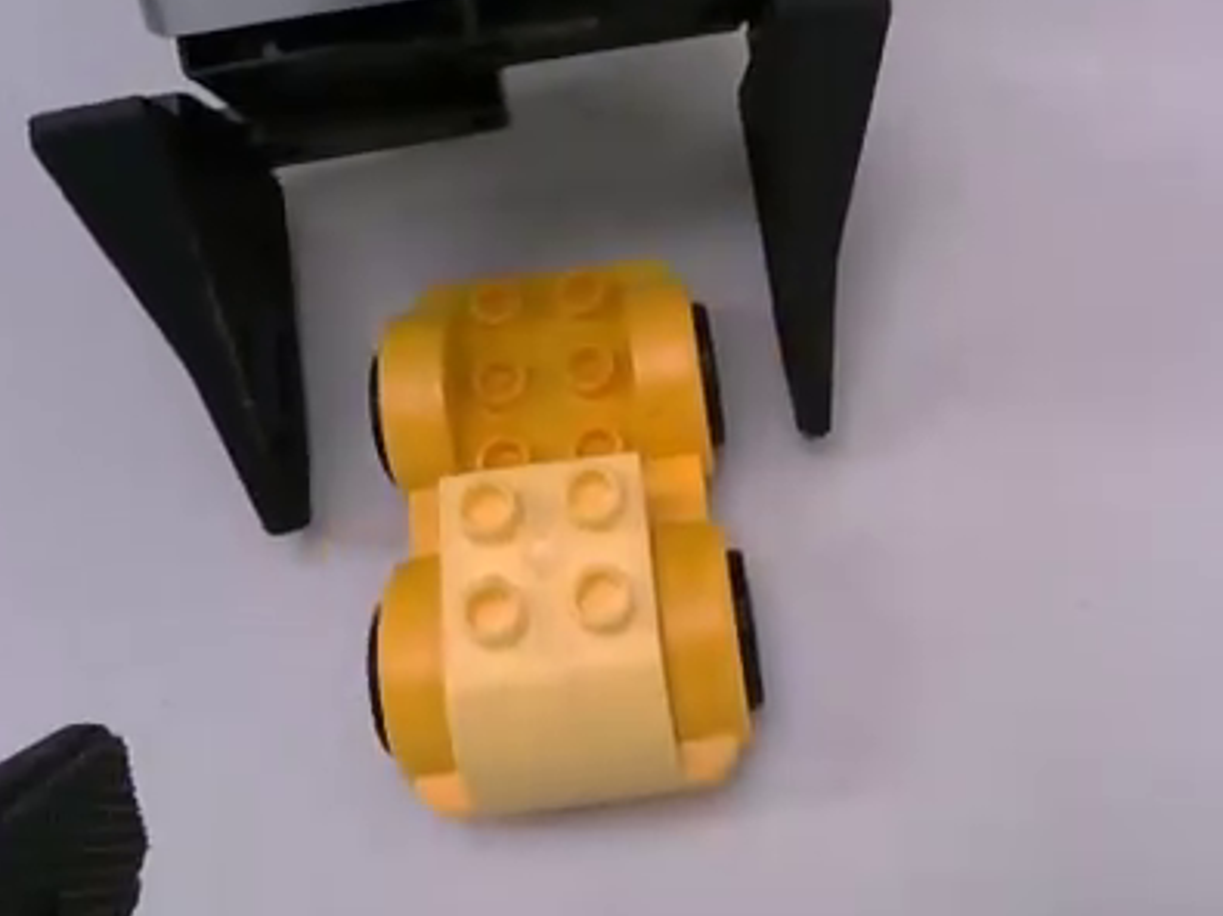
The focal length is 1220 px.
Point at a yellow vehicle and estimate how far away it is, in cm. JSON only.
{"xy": [565, 660], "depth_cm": 17.4}
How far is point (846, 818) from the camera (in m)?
0.200
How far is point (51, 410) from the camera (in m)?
0.244
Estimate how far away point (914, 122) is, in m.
0.267
